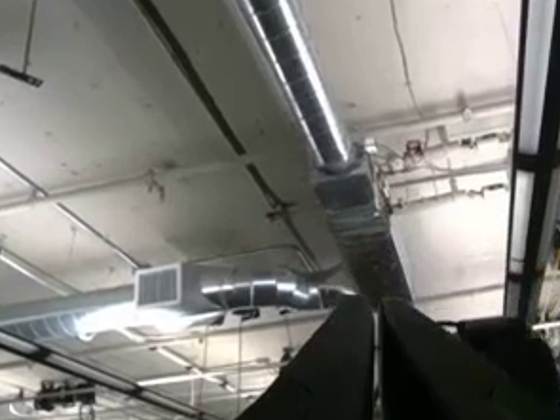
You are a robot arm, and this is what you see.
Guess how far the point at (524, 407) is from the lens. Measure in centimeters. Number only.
6.4
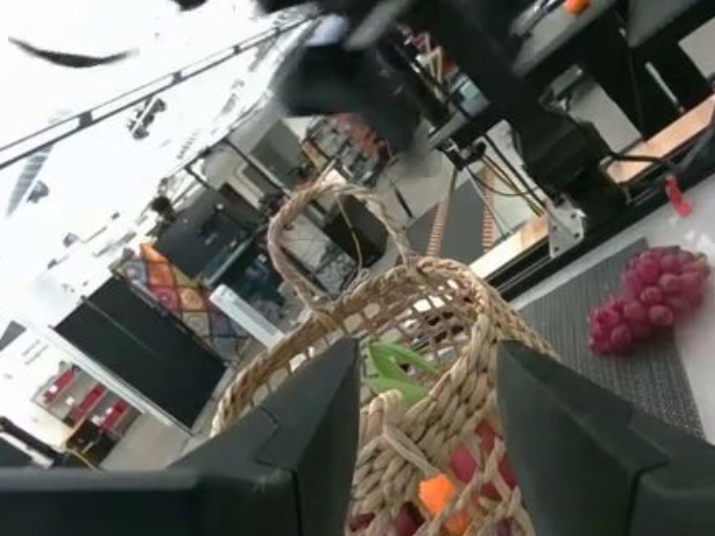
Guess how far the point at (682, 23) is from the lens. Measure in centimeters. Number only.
81.4
